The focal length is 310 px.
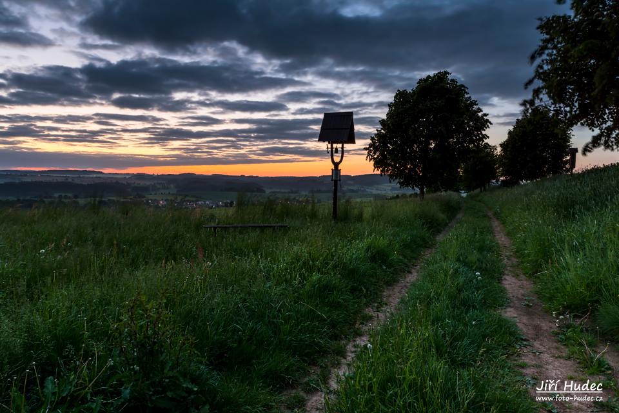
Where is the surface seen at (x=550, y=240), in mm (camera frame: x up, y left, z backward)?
(-788, -5657, -7340)

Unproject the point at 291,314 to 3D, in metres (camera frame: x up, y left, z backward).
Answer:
(-1.53, 0.26, -4.44)

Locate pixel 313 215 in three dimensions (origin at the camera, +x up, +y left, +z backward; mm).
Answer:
(-367, -170, -12703)

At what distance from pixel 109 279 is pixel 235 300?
2.07 metres

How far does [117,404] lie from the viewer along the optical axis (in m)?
2.50

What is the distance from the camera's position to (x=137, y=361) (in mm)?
2742

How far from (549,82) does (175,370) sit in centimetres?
1937

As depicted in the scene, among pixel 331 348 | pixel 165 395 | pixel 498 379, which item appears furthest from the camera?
pixel 331 348

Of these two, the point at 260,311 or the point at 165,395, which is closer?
the point at 165,395

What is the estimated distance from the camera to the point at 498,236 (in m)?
12.5

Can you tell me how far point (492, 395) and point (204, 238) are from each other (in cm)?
751

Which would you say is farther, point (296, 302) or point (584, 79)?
point (584, 79)

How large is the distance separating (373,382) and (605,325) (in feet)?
12.1

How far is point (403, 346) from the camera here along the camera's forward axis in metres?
3.48

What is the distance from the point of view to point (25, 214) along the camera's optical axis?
10188 mm

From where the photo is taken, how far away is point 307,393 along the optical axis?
11.0 feet

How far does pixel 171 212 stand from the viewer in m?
11.3

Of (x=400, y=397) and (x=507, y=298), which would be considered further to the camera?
(x=507, y=298)

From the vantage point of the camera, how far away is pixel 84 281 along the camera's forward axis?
15.4ft

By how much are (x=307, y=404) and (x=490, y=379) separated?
72.4 inches

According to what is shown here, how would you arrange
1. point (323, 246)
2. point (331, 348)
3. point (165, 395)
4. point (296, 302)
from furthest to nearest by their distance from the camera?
1. point (323, 246)
2. point (296, 302)
3. point (331, 348)
4. point (165, 395)

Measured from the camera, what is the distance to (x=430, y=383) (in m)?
2.75

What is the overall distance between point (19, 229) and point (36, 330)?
7.49 m
